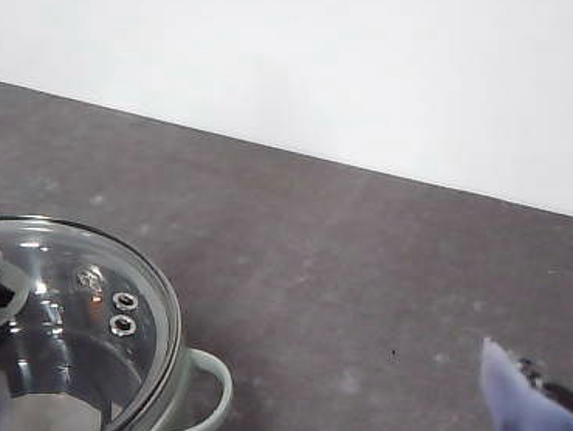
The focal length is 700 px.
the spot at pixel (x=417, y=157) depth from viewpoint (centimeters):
83.5
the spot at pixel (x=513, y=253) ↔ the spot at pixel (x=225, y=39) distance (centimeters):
41.3
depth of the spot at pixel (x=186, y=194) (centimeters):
80.0
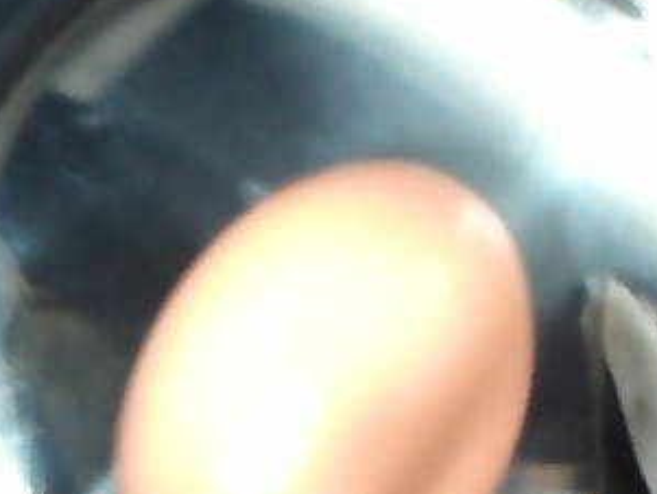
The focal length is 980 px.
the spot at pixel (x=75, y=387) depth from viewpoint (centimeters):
15.8
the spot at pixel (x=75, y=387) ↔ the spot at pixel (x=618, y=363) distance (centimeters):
8.2
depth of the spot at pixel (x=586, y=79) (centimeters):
15.9
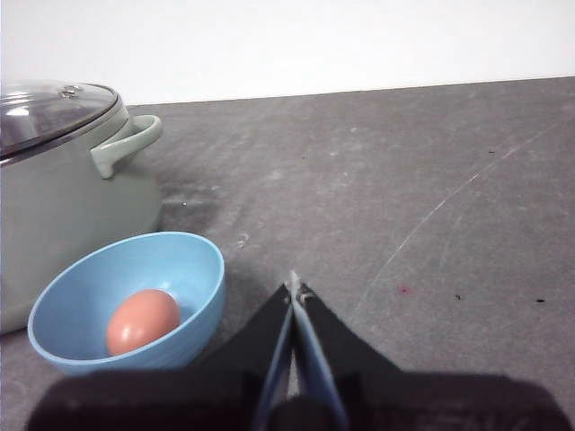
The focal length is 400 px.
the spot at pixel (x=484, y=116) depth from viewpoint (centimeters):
57.0
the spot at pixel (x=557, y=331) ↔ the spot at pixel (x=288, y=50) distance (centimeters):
64.7
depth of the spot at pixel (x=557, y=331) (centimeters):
25.7
